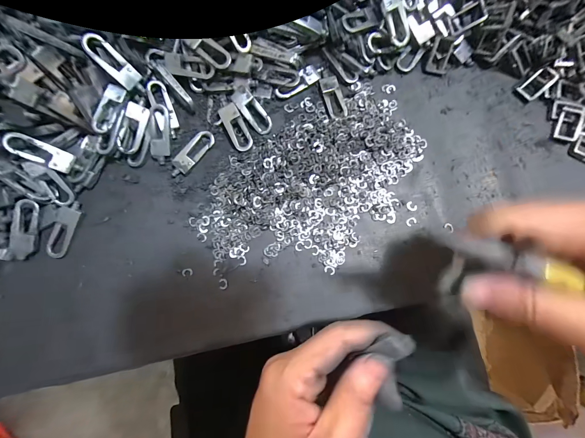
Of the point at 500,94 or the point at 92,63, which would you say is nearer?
the point at 92,63

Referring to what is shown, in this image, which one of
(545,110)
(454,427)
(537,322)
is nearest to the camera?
(537,322)

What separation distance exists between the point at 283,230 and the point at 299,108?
10.3cm

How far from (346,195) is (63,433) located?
1.258 meters

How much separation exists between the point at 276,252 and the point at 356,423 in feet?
0.371

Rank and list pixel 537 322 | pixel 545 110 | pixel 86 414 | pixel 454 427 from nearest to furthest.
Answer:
pixel 537 322
pixel 545 110
pixel 454 427
pixel 86 414

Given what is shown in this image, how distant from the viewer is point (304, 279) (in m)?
0.199

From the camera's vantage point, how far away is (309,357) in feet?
0.475

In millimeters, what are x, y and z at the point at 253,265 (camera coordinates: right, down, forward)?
(-30, 36, 200)

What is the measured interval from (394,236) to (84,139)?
255 millimetres

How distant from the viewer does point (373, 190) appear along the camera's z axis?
20.6 cm

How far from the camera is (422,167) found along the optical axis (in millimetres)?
207

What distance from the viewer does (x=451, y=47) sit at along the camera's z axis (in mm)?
209

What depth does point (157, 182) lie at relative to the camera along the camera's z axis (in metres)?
0.207

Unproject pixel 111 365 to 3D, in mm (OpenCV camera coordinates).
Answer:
(-132, 107, 190)

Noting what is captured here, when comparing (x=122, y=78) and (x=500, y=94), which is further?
(x=500, y=94)

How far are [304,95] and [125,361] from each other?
0.819 feet

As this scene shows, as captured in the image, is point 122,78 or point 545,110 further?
point 545,110

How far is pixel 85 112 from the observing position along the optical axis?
7.58 inches

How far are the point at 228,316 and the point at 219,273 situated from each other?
0.113 ft

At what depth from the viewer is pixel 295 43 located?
0.209 meters

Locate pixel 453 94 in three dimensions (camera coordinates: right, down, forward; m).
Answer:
(0.135, -0.104, 0.217)

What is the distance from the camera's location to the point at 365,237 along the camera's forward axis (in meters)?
0.202
